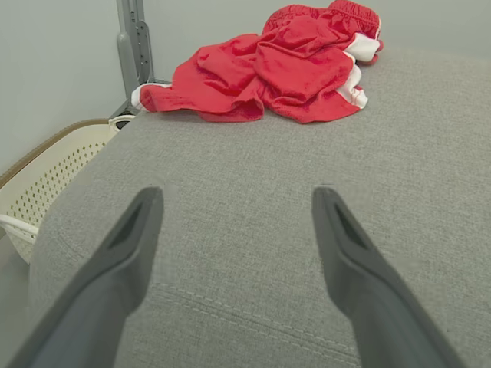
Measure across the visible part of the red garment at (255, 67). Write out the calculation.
Real span ≈ 23.9 cm
Edges: (173, 75), (376, 56)
Apparent span = sqrt((376 - 173)^2 + (75 - 56)^2) = 204 px
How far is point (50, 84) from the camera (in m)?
0.670
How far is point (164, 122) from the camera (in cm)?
37.2
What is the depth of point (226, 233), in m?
0.265
